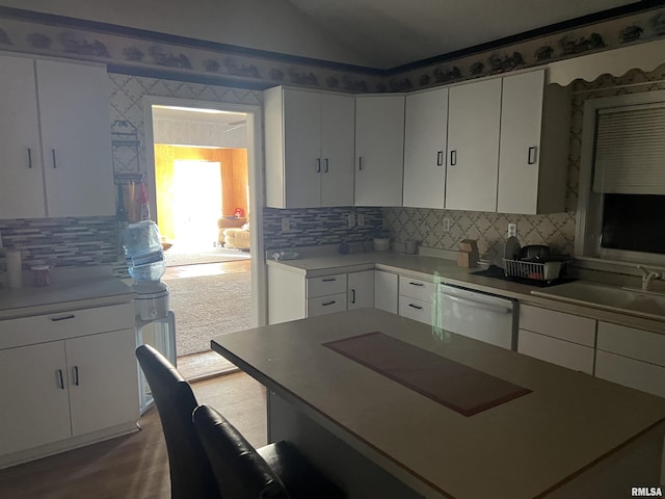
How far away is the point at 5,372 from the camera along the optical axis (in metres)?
2.53

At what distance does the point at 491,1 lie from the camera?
3.09 metres

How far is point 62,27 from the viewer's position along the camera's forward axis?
296 cm

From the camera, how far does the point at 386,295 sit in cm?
379

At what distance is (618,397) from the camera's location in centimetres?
141

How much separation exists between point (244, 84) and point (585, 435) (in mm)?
3369

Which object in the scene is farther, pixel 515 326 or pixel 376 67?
pixel 376 67

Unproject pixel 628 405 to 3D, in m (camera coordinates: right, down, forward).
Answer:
(0.84, 0.45, 1.36)

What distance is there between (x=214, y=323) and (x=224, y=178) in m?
8.15

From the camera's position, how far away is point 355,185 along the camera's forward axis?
4.06m

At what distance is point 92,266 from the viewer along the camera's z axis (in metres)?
3.23

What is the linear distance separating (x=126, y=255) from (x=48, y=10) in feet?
5.17

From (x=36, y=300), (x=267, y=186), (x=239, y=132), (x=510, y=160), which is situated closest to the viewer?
(x=36, y=300)

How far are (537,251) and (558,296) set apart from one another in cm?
57

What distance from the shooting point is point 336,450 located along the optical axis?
1637mm

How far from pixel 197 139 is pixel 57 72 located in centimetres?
645

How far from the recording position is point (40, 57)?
2729 millimetres

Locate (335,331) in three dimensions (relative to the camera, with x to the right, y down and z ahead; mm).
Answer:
(11, 355, 2076)

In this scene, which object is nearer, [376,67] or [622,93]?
[622,93]

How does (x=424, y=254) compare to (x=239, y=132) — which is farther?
(x=239, y=132)

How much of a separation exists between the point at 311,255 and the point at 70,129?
6.80 ft

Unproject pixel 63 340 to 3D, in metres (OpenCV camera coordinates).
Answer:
(-1.51, 0.51, 2.68)

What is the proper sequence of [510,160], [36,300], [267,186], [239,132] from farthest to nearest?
1. [239,132]
2. [267,186]
3. [510,160]
4. [36,300]
